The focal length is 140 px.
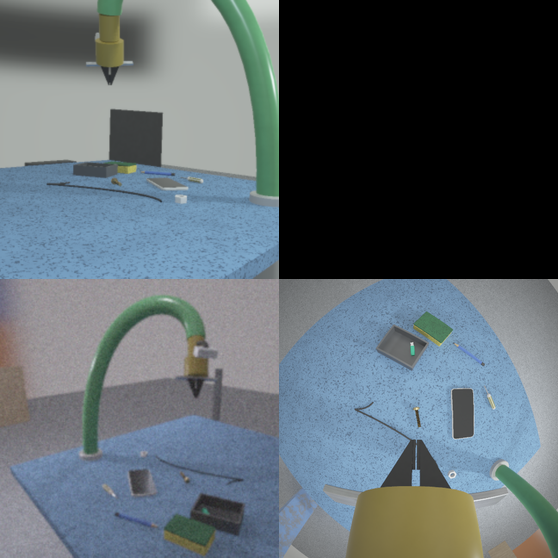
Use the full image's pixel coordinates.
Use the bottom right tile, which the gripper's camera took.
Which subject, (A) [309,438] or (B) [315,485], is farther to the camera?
(B) [315,485]

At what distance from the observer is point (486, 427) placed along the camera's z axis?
0.43 m

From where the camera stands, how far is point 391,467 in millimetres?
418

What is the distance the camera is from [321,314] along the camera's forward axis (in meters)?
0.81

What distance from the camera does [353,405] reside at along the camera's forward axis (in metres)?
0.38

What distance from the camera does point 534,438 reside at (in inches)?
18.39

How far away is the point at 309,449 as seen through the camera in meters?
0.38

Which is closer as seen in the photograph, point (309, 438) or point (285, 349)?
point (309, 438)

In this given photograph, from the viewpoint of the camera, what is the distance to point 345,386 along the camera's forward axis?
36.8 centimetres

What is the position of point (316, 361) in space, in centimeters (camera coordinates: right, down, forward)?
(-34.5, -19.5, 34.3)

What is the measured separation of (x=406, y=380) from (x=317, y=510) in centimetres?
187.0

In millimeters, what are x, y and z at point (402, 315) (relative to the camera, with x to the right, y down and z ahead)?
(-50, -333, 352)

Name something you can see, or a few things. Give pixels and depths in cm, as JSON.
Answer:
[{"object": "tray", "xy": [402, 346], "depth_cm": 36.6}, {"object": "phone", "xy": [462, 413], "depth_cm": 40.6}, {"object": "sponge", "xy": [432, 328], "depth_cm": 33.9}, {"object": "bolt", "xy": [417, 416], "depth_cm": 38.9}, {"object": "screwdriver", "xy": [490, 399], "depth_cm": 40.4}, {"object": "nut", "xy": [452, 475], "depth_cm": 43.7}]

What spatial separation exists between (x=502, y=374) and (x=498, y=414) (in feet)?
0.48

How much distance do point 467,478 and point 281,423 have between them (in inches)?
30.41

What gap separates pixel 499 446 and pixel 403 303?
0.61 meters

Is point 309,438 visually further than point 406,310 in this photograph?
Yes

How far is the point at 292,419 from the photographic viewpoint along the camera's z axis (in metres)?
0.36
